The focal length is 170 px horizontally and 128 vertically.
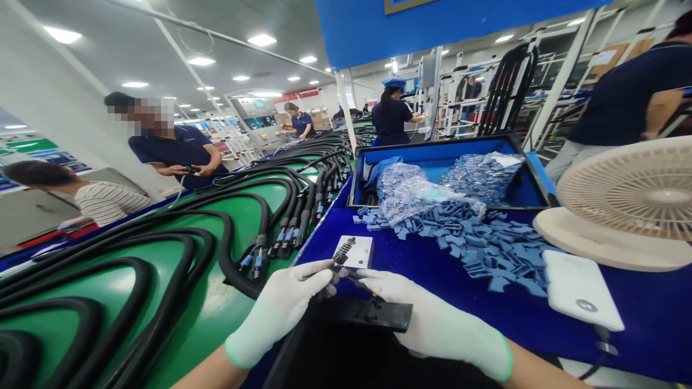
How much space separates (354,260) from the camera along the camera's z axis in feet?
1.293

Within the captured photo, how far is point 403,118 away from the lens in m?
1.934

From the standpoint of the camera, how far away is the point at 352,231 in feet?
1.786

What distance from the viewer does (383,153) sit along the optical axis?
89.8cm

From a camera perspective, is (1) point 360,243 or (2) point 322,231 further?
(2) point 322,231

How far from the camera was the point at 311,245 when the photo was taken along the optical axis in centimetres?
53.2

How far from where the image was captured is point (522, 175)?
2.016ft

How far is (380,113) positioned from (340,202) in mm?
1577

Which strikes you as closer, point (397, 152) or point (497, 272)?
point (497, 272)

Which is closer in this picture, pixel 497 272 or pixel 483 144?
pixel 497 272

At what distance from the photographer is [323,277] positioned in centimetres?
26.7

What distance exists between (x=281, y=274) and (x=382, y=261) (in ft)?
0.863

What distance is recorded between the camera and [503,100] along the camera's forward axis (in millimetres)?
1599

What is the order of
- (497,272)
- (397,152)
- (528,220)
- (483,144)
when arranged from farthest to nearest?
(397,152)
(483,144)
(528,220)
(497,272)

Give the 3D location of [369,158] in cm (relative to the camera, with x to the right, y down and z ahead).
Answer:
(9.8, -25.8, 93.0)

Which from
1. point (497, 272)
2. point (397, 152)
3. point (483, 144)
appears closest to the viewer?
point (497, 272)

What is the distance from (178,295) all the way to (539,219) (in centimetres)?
101.0

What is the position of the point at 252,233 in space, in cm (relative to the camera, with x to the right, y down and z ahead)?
(-42.6, 22.7, 73.4)

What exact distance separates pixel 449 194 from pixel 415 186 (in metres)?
0.110

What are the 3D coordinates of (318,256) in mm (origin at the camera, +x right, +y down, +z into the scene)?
(-92, 232, 481)

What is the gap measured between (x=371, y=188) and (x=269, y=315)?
25.65 inches

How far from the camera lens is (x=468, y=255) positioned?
38.9 centimetres

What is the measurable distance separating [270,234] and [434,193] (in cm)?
63.2
